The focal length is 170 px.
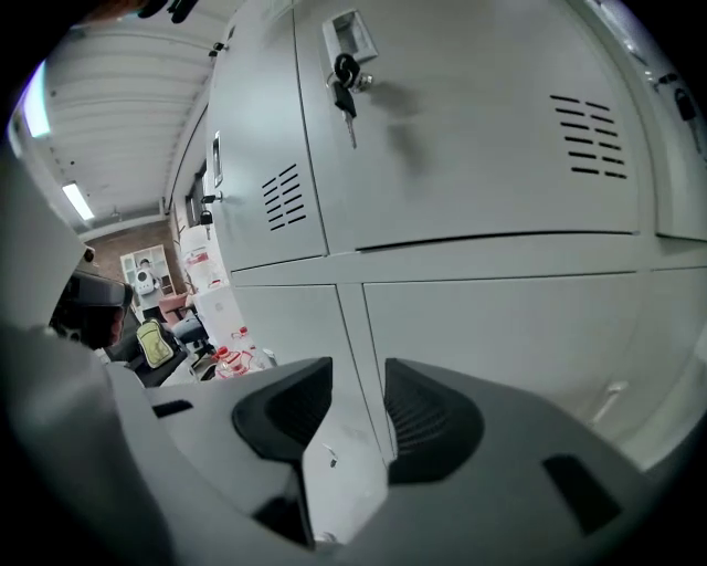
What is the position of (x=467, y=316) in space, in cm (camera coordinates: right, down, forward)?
(9.1, 3.1, 12.0)

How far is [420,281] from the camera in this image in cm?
13.1

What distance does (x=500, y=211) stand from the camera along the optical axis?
0.282ft

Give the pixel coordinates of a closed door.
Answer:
[464,122]

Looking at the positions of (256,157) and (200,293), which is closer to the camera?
(256,157)

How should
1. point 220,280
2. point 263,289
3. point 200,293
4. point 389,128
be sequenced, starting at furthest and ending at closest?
point 220,280, point 200,293, point 263,289, point 389,128

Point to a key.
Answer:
[344, 74]

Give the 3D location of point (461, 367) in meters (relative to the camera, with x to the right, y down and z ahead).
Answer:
(0.102, 0.086, 0.136)

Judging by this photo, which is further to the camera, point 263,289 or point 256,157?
point 263,289

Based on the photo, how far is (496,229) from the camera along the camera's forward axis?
0.091 m

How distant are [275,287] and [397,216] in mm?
191

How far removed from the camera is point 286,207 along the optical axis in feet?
0.557

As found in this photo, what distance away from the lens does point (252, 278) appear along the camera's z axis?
0.253m

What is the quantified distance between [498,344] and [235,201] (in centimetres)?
37.2

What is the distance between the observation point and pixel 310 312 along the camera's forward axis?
206mm

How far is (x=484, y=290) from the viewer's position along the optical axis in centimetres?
10.8

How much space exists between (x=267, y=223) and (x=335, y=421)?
39.7 cm

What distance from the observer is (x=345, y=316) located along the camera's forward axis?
0.181 meters

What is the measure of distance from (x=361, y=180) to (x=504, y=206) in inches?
4.16
